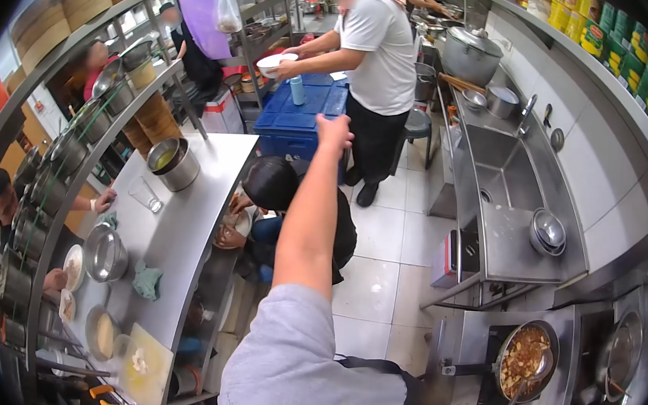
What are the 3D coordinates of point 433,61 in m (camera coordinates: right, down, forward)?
(0.988, -1.288, 1.763)

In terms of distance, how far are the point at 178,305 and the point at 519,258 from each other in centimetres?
113.3

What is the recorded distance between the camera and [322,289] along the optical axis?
0.31 metres

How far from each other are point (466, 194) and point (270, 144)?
1299 millimetres

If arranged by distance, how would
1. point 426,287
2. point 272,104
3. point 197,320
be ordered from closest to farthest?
1. point 197,320
2. point 426,287
3. point 272,104

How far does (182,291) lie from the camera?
0.64 meters

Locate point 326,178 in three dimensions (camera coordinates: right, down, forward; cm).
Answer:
(0.4, -4.4, 43.8)

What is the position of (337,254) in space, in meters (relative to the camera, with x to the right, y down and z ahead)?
(0.062, 0.233, 1.077)

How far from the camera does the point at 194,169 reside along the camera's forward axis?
872 mm

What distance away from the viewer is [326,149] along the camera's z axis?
1.573 ft

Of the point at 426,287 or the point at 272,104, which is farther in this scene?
the point at 272,104

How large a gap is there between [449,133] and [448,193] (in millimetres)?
396

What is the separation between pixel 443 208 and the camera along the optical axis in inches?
55.97

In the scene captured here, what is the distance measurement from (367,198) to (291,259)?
1.46m

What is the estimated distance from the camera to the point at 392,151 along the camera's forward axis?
4.266 feet

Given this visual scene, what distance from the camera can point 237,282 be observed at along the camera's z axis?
46.97 inches

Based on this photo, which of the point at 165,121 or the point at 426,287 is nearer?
the point at 165,121

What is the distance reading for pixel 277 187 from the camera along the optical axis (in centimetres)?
71.6

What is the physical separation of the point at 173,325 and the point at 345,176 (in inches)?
61.12

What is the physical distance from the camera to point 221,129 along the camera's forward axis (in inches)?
66.27

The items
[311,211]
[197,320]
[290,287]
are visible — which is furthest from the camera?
[197,320]

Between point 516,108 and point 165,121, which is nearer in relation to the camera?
point 165,121

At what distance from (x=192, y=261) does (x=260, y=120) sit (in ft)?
3.63
